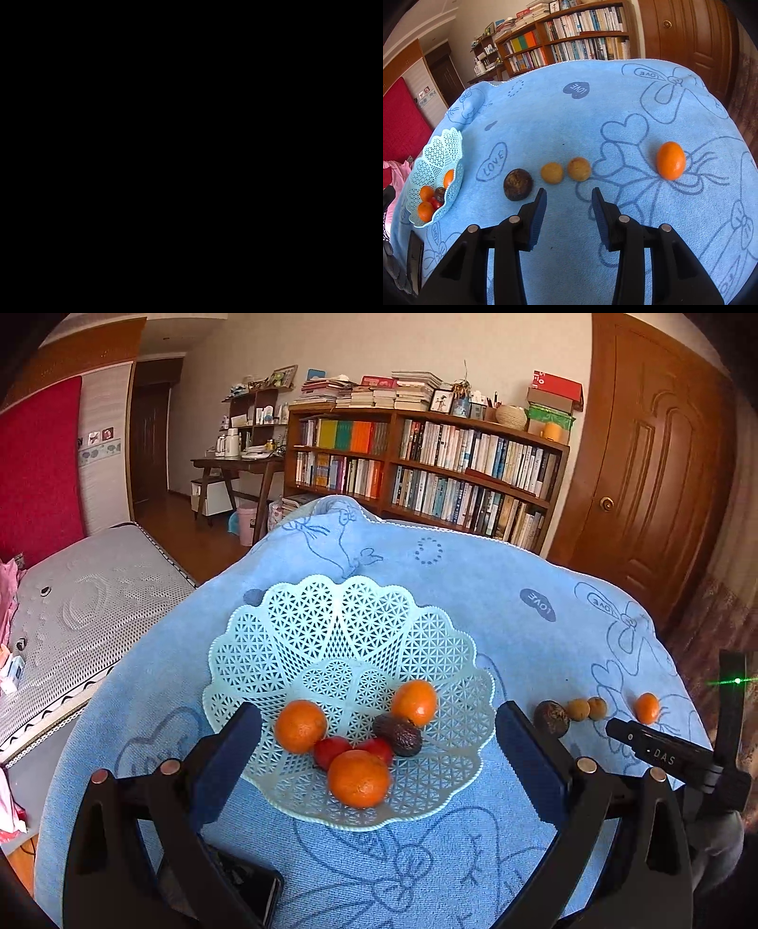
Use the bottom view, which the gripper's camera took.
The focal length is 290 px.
Based on this photo, what's the distance between the pale blue lattice basket @ (341, 635) and the dark wrinkled fruit @ (402, 736)?
[A] 21.0 cm [B] 12.2 cm [C] 36.0 cm
[B]

Check which of the pale blue lattice basket @ (341, 635) and the dark wrinkled fruit @ (402, 736) is farther from the camera.
[A] the pale blue lattice basket [B] the dark wrinkled fruit
[A]

What gripper opening do I need for the dark wrinkled fruit @ (402, 736)?
[A] 3.4 cm [B] 2.1 cm
[B]

